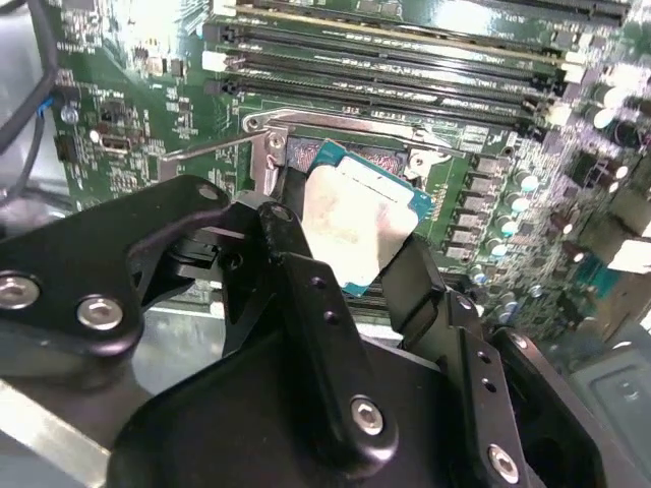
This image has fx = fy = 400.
Input: Find the depth of pixel (570,423). Give it in cm. A rough figure will do. Number only.
Output: 9
Input: Of the cpu at pixel (356,218) and pixel (178,288), which is a longer way from the camera?
Output: cpu at pixel (356,218)
Input: Say how far pixel (620,230) is from the cpu at pixel (356,218). Give it in cm. A rough figure will do. Number only.
Output: 15
Input: How far off is pixel (28,38) from pixel (401,235)? Give it in cm. A rough figure will do. Number only.
Output: 19
Input: camera distance: pixel (620,230) less than pixel (481,270)? Reply YES or NO.
Output: YES
Input: Taking depth into account, what's the distance between pixel (481,270) and pixel (620,289)? Give it in cm. A rough figure will do. Number only.
Output: 8
Input: Pick the nearer of pixel (401,235) and pixel (28,38).
Output: pixel (401,235)
Input: What's the camera's distance to pixel (620,289)? Give it in cm. A rough figure will do. Number only.
Output: 22
